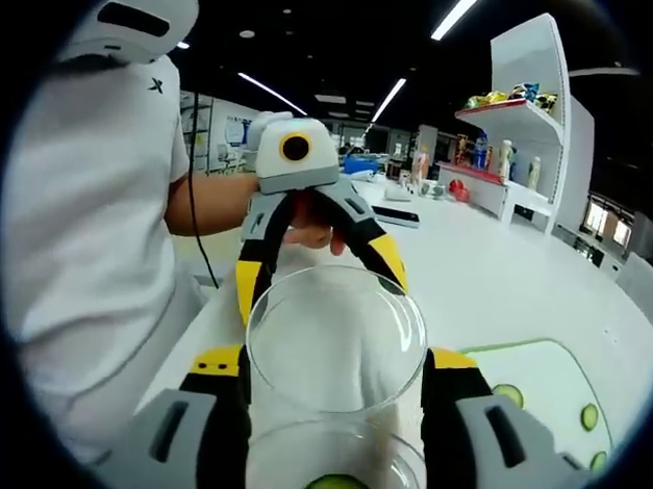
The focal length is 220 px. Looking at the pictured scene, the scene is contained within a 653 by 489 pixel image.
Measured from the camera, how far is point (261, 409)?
0.10 m

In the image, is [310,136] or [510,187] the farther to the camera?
[510,187]

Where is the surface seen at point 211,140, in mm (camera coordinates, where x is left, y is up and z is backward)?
(2790, 2478, -4349)

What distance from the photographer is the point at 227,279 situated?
223mm

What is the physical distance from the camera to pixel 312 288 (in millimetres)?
145

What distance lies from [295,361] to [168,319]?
0.14 meters

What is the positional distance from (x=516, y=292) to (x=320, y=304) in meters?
0.29

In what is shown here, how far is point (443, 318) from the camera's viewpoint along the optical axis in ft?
0.61

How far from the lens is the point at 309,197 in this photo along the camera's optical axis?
21.4 centimetres

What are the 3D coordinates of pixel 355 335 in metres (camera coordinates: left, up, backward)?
(-0.018, -0.057, -0.128)

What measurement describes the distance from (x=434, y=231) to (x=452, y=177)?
81.4cm

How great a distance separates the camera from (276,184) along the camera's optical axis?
19.4 cm

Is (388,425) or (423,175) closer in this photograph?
(388,425)

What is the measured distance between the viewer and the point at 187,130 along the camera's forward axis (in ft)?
11.56

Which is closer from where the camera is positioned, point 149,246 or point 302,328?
point 302,328

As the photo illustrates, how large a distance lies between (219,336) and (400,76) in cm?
474.7

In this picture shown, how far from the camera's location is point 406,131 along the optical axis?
5.50 meters
